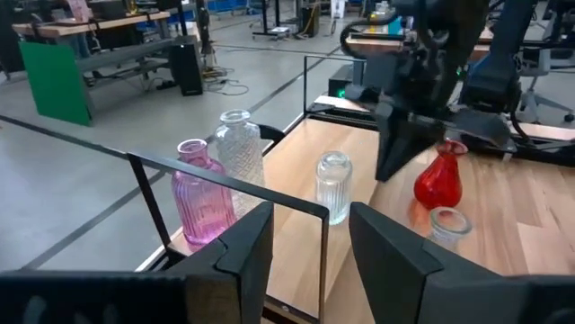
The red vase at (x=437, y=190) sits 388 mm from the gripper's fingertips.
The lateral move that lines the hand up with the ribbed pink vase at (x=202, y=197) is 101 mm to the left.
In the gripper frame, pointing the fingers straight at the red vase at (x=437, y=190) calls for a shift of 211 mm to the right and 129 mm down.
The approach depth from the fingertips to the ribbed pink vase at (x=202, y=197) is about 176 mm.
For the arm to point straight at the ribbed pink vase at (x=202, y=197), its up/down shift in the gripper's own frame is 80 mm down.
